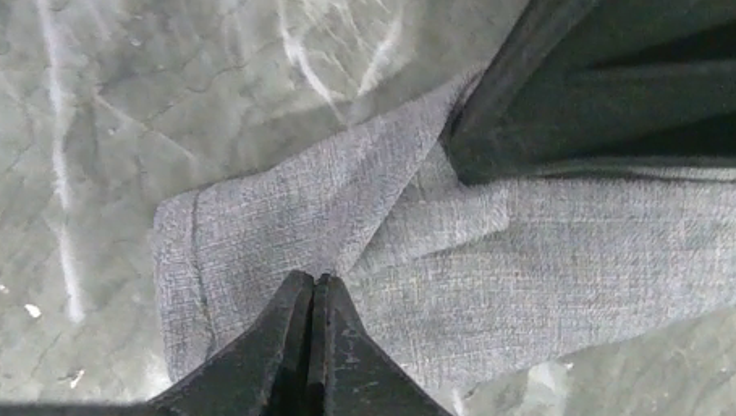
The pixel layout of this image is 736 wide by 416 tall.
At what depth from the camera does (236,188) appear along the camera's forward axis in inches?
6.71

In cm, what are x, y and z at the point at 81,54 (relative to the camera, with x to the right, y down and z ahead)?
(-6.6, -3.6, 15.9)

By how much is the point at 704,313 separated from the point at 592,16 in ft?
0.343

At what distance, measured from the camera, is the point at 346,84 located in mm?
174

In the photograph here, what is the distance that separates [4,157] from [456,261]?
0.363ft

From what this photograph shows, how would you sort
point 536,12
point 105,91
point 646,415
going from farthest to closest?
point 646,415 > point 105,91 > point 536,12

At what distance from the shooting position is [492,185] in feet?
0.555

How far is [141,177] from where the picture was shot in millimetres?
168

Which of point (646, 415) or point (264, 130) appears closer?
point (264, 130)

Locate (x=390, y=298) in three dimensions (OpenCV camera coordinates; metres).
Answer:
(0.005, 0.022, 0.172)

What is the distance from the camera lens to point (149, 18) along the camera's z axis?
0.161m

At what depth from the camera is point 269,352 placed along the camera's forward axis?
0.097 m

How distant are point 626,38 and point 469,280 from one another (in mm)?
70

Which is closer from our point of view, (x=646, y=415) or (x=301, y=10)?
(x=301, y=10)

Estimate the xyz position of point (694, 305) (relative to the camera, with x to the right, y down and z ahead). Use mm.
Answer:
(87, 26, 189)

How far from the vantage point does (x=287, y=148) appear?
0.175 metres

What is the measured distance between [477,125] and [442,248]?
3.3 cm

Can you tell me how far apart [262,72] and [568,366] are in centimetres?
12.2

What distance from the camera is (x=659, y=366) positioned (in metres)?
0.215

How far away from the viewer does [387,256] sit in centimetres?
16.5

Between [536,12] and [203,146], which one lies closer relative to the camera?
[536,12]

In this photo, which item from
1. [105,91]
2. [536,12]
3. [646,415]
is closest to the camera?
[536,12]

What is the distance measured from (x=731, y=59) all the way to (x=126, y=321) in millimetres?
146
